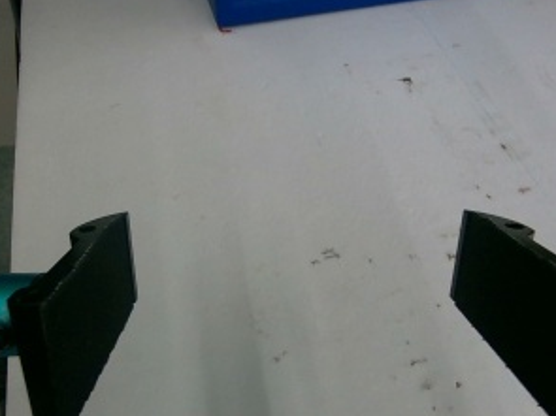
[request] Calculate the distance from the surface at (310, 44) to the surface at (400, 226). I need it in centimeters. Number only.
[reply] 15.3
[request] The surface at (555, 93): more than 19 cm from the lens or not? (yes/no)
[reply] Yes
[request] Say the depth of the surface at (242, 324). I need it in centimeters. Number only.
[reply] 19.8
